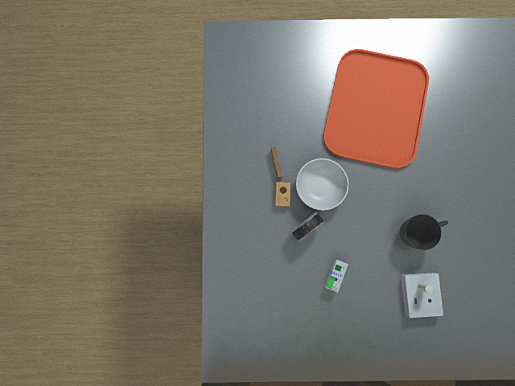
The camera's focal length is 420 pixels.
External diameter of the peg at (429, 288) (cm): 1.8
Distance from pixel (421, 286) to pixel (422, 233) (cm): 14.6
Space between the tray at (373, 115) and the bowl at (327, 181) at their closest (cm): 3.9
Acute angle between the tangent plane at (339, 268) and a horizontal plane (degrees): 0
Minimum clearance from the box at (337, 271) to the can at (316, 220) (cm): 9.4
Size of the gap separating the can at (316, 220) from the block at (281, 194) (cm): 5.3
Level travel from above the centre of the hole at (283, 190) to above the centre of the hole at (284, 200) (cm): 2.7
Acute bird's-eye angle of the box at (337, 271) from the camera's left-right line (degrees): 68
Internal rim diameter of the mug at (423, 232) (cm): 8.7
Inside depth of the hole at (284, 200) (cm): 0.3
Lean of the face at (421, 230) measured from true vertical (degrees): 89
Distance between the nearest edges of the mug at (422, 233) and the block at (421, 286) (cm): 6.5
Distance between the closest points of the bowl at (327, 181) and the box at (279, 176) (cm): 4.0
